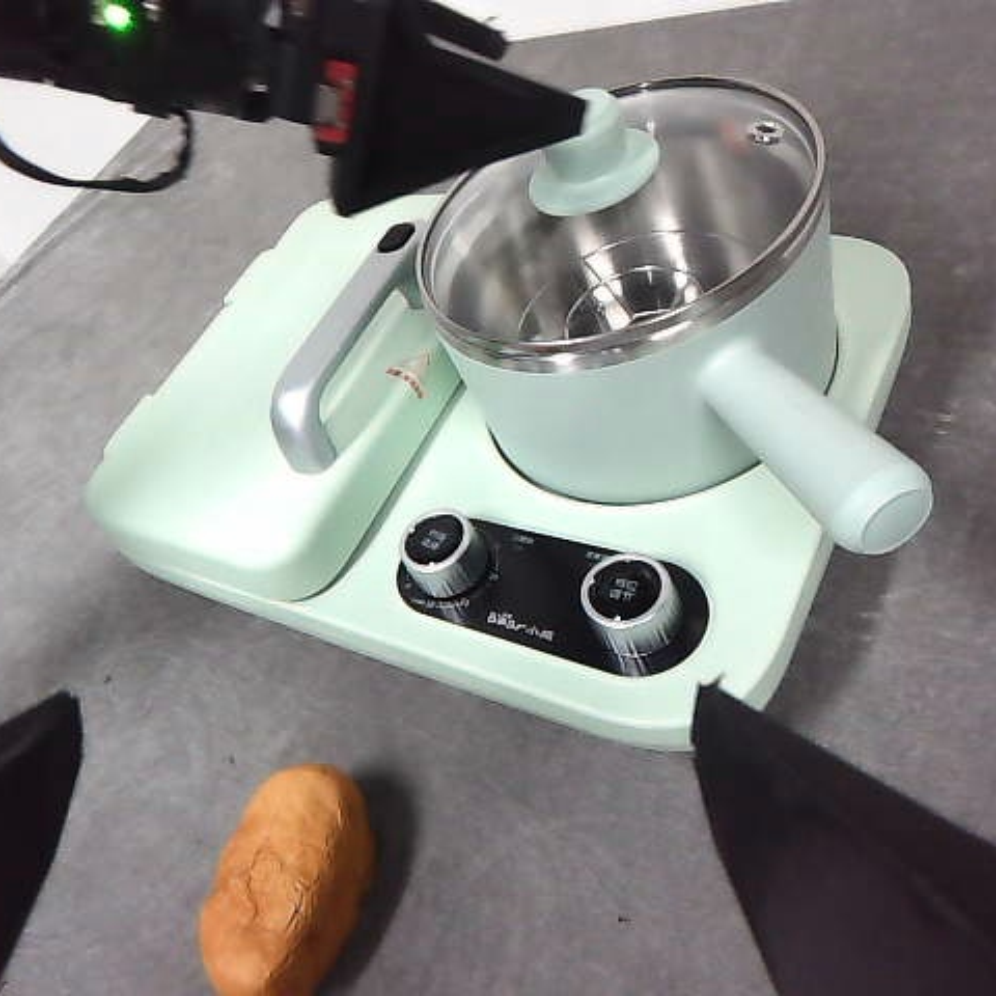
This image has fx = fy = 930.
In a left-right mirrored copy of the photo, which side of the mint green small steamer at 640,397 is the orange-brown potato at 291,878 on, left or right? right
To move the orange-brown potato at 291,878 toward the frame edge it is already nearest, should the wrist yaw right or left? right
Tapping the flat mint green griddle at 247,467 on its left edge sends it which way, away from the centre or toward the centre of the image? toward the centre
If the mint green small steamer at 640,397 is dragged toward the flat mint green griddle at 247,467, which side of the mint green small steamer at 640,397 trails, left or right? right
